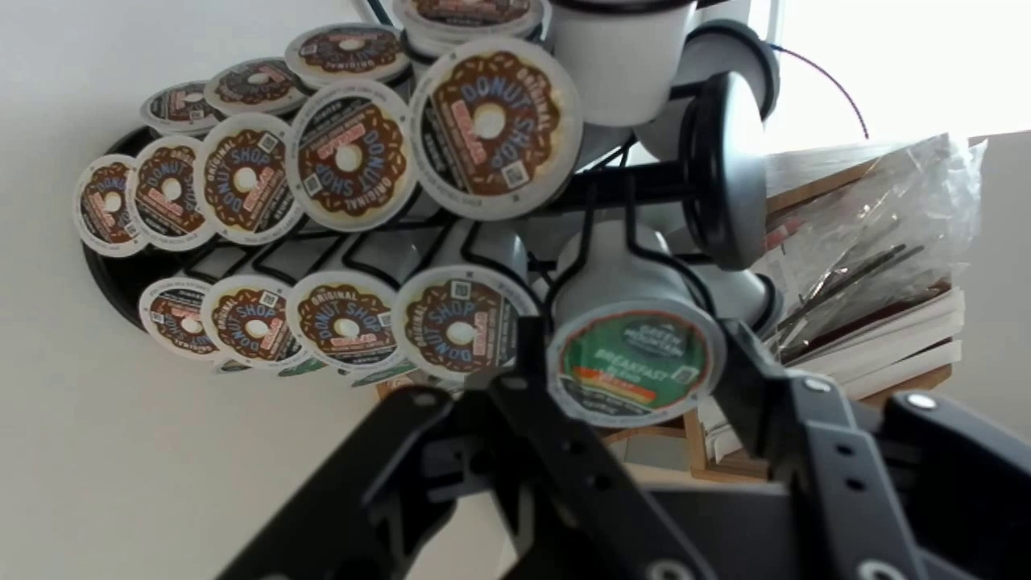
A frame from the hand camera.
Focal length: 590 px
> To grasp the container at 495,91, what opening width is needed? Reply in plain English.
roughly 1.8 inches
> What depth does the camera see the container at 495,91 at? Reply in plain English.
Depth: 6.3 inches.
